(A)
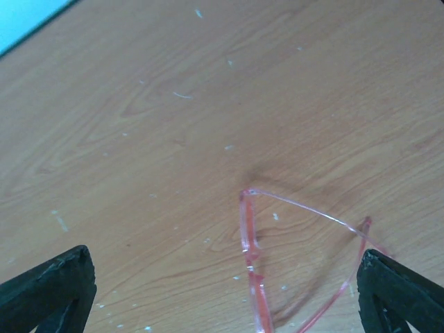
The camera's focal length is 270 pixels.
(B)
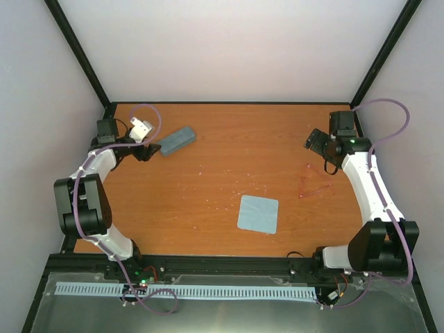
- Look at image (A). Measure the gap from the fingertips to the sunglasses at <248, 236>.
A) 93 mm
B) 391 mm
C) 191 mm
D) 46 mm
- C
